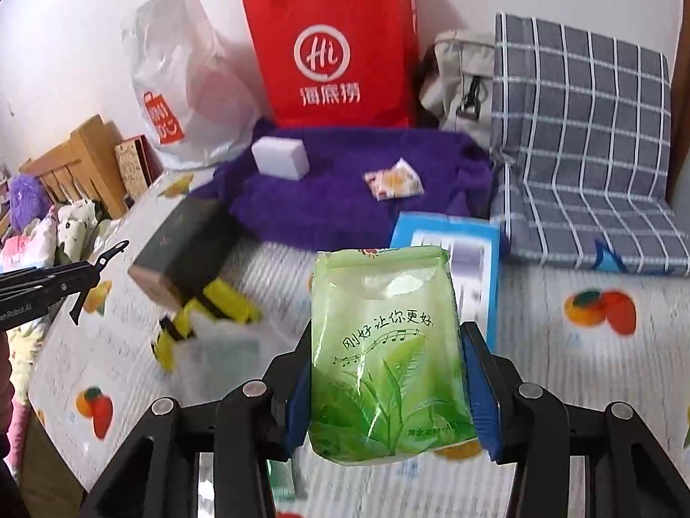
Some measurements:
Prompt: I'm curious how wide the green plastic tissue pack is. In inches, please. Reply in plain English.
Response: The real-world width of the green plastic tissue pack is close to 2 inches.

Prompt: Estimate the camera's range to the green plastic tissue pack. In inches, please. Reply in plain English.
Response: The z-distance from the camera to the green plastic tissue pack is 3 inches.

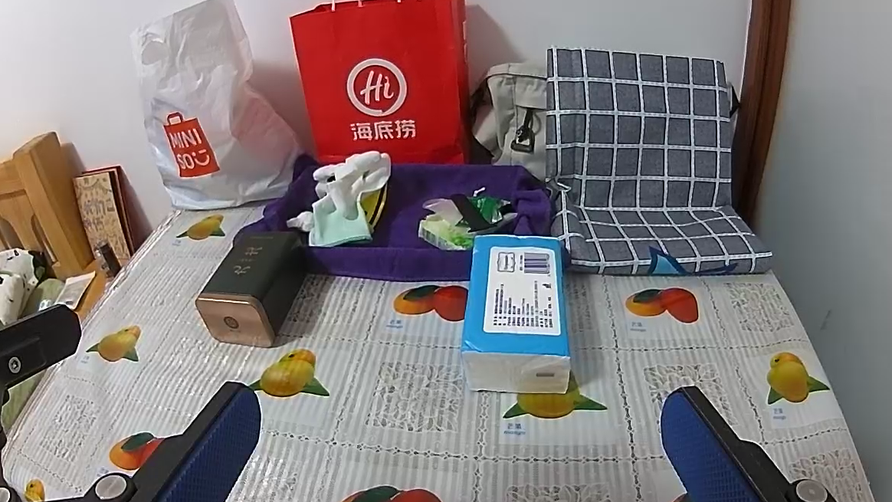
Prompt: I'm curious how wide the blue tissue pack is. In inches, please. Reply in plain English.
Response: The real-world width of the blue tissue pack is close to 3 inches.

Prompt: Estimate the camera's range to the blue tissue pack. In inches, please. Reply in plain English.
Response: The z-distance from the camera to the blue tissue pack is 15 inches.

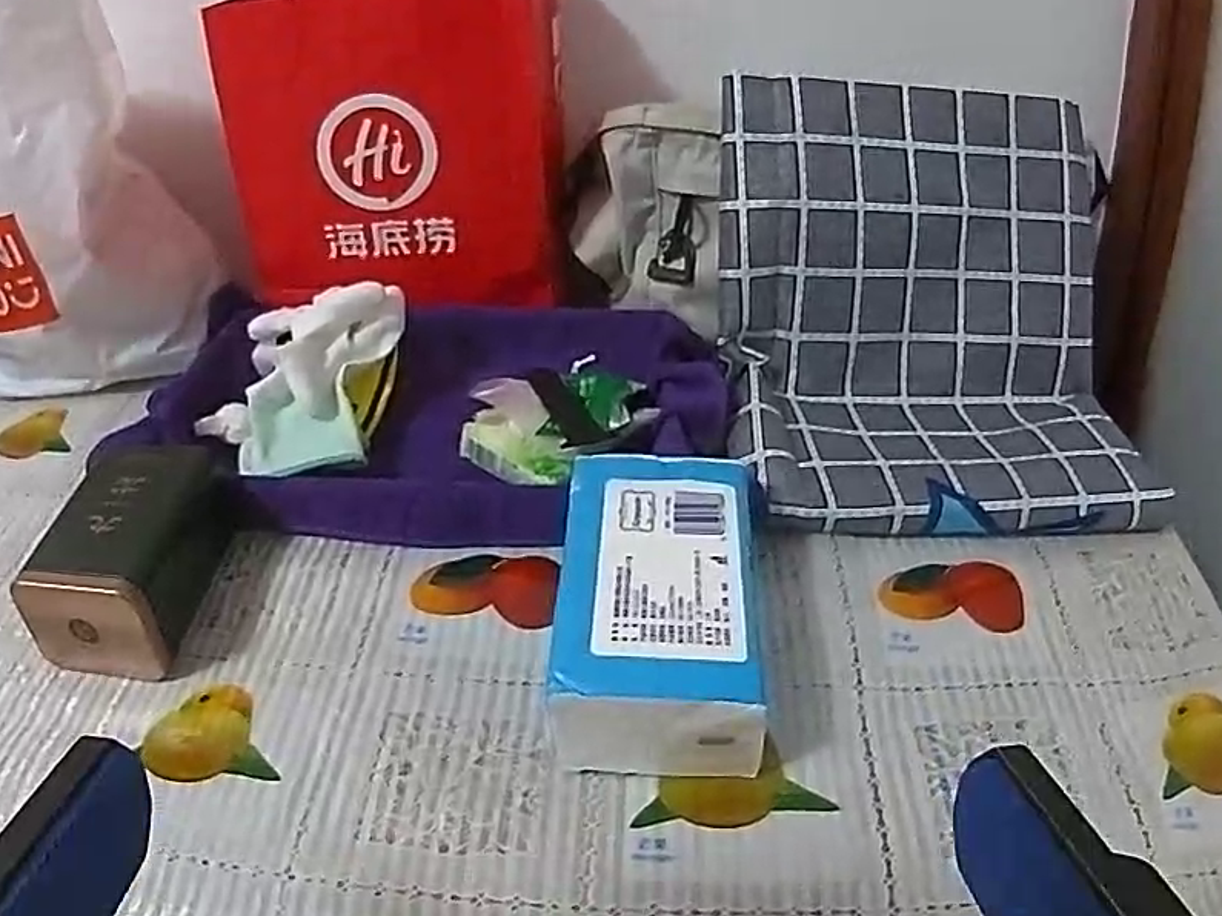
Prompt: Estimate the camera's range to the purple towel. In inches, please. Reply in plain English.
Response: The z-distance from the camera to the purple towel is 20 inches.

